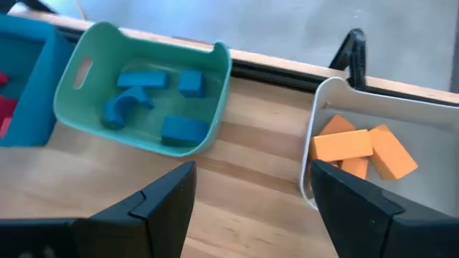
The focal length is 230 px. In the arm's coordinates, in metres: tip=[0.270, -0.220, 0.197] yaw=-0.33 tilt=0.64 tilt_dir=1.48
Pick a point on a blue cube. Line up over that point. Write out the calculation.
Blue cube: pixel (191, 83)
Where the gripper would land: (268, 184)
Gap right in the picture ≈ -0.099 m
Gap up in the picture ≈ 0.134 m
Picture right, in the arm's axes = (cos(yaw), sin(yaw)) = (cos(-0.33), sin(-0.33)) = (0.946, -0.324)
Picture up, in the arm's axes = (-sin(yaw), cos(yaw)) = (0.324, 0.946)
Move = gap right · picture right + gap up · picture up = -0.099 · (0.946, -0.324) + 0.134 · (0.324, 0.946) = (-0.050, 0.159) m
New position = tip + move = (0.270, -0.220) + (-0.050, 0.159) = (0.220, -0.061) m
Distance to move = √((-0.050)² + 0.159²) = 0.167 m
Lined up before the move (within 0.02 m)? 0.167 ≥ 0.02, so no
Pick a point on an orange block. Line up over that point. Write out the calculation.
Orange block: pixel (394, 163)
Where the gripper would land: (268, 184)
Gap right in the picture ≈ 0.145 m
Gap up in the picture ≈ 0.022 m
Picture right, in the arm's axes = (cos(yaw), sin(yaw)) = (cos(-0.33), sin(-0.33)) = (0.946, -0.324)
Picture up, in the arm's axes = (-sin(yaw), cos(yaw)) = (0.324, 0.946)
Move = gap right · picture right + gap up · picture up = 0.145 · (0.946, -0.324) + 0.022 · (0.324, 0.946) = (0.144, -0.026) m
New position = tip + move = (0.270, -0.220) + (0.144, -0.026) = (0.414, -0.246) m
Distance to move = √(0.144² + (-0.026)²) = 0.146 m
Lined up before the move (within 0.02 m)? 0.146 ≥ 0.02, so no
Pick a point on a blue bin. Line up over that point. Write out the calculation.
Blue bin: pixel (32, 88)
Where the gripper would land: (268, 184)
Gap right in the picture ≈ -0.316 m
Gap up in the picture ≈ 0.125 m
Picture right, in the arm's axes = (cos(yaw), sin(yaw)) = (cos(-0.33), sin(-0.33)) = (0.946, -0.324)
Picture up, in the arm's axes = (-sin(yaw), cos(yaw)) = (0.324, 0.946)
Move = gap right · picture right + gap up · picture up = -0.316 · (0.946, -0.324) + 0.125 · (0.324, 0.946) = (-0.258, 0.221) m
New position = tip + move = (0.270, -0.220) + (-0.258, 0.221) = (0.012, 0.001) m
Distance to move = √((-0.258)² + 0.221²) = 0.340 m
Lined up before the move (within 0.02 m)? 0.340 ≥ 0.02, so no
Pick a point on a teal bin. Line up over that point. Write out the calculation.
Teal bin: pixel (110, 53)
Where the gripper would land: (268, 184)
Gap right in the picture ≈ -0.222 m
Gap up in the picture ≈ 0.185 m
Picture right, in the arm's axes = (cos(yaw), sin(yaw)) = (cos(-0.33), sin(-0.33)) = (0.946, -0.324)
Picture up, in the arm's axes = (-sin(yaw), cos(yaw)) = (0.324, 0.946)
Move = gap right · picture right + gap up · picture up = -0.222 · (0.946, -0.324) + 0.185 · (0.324, 0.946) = (-0.150, 0.247) m
New position = tip + move = (0.270, -0.220) + (-0.150, 0.247) = (0.120, 0.027) m
Distance to move = √((-0.150)² + 0.247²) = 0.289 m
Lined up before the move (within 0.02 m)? 0.289 ≥ 0.02, so no
